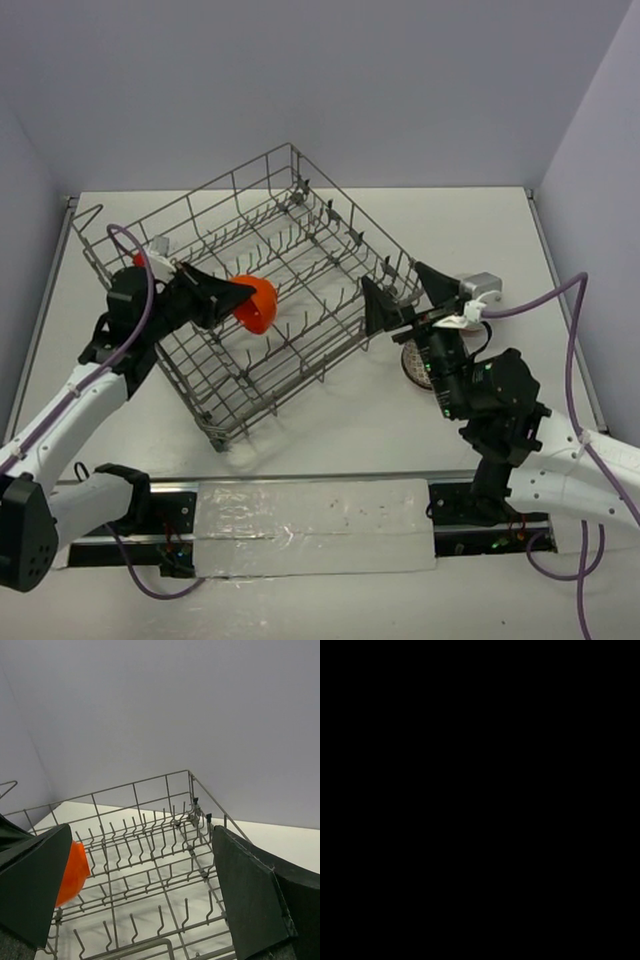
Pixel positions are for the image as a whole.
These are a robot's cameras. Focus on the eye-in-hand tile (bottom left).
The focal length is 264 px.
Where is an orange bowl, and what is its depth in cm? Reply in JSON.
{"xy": [72, 870], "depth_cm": 36.1}
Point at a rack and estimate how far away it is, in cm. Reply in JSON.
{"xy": [150, 840], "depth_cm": 70.4}
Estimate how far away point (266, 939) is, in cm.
7.9
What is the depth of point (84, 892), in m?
0.581
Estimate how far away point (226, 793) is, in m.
0.705
